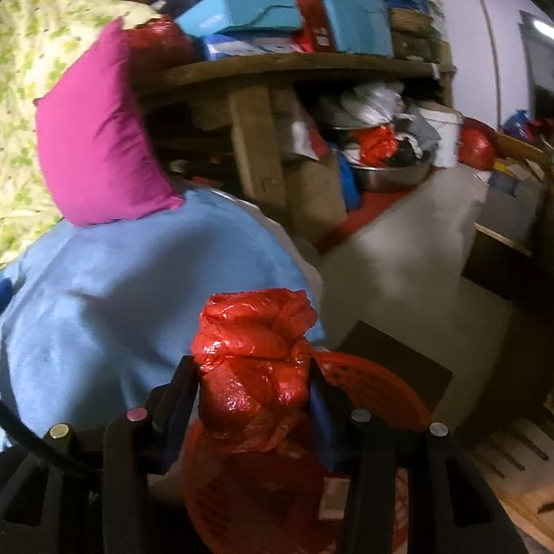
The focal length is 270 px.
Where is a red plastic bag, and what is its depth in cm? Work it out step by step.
Position in the image: (249, 345)
Edge pixels: (200, 373), (308, 368)
Size in the image = √((308 − 200)² + (373 − 368)²) = 108 px
Actual size ≈ 4.3 cm
Depth = focal length × actual size / size in the image = 270 × 4.3 / 108 = 10.8 cm
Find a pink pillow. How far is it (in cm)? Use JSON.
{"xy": [99, 166], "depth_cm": 36.8}
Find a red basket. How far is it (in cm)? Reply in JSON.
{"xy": [252, 502], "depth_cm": 23.5}
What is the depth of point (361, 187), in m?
1.109
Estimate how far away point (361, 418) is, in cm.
7.1
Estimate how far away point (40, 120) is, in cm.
37.5
